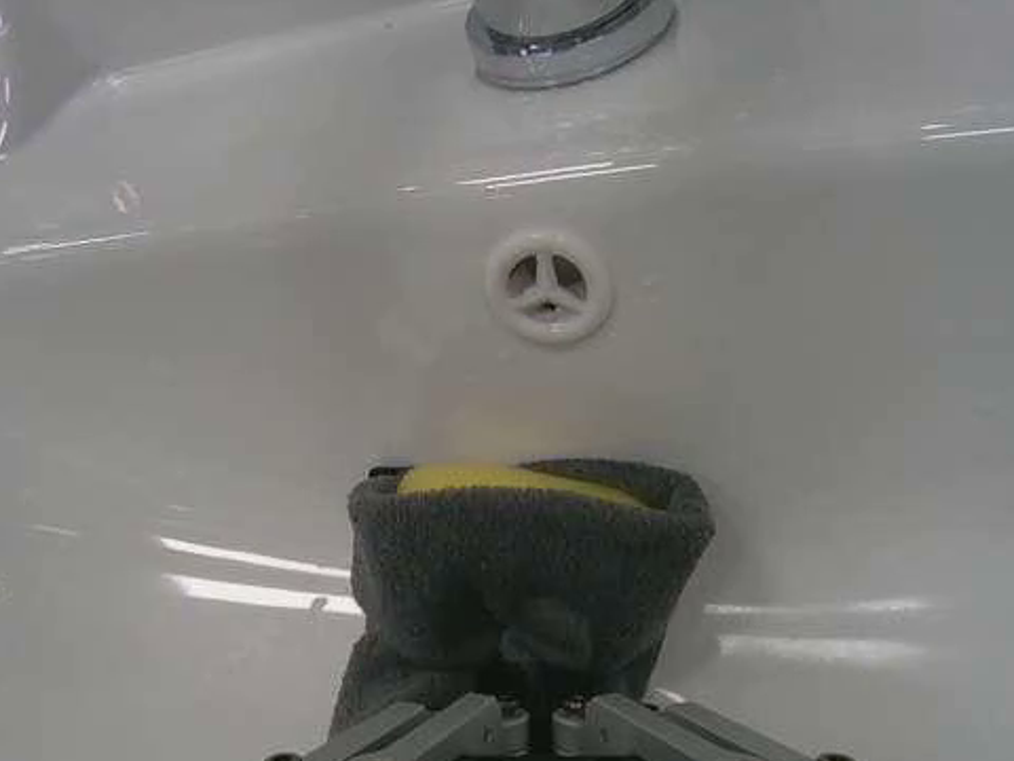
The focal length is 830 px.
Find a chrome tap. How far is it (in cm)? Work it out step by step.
Position in the image: (554, 22)
Edge pixels: (467, 35), (664, 35)
Apparent size = 664 − 467 = 197 px
Physical size ≈ 4.5 cm
Depth = focal length × physical size ÷ apparent size = 830 × 4.5 ÷ 197 = 19.0 cm
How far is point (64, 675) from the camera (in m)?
0.262
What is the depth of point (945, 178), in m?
0.144
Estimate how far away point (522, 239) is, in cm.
17.3
